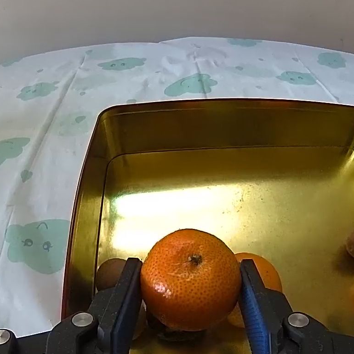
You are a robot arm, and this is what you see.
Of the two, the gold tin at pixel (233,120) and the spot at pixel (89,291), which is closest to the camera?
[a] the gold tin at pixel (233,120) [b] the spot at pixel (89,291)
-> b
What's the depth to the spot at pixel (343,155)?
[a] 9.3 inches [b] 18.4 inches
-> a
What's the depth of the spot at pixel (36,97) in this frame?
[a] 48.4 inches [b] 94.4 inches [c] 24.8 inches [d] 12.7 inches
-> d
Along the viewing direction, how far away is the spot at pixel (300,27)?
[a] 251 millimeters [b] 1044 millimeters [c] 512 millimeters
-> c
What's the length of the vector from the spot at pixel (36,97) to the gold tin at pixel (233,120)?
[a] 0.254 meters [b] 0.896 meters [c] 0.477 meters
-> a
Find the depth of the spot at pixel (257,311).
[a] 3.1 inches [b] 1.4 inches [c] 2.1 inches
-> a
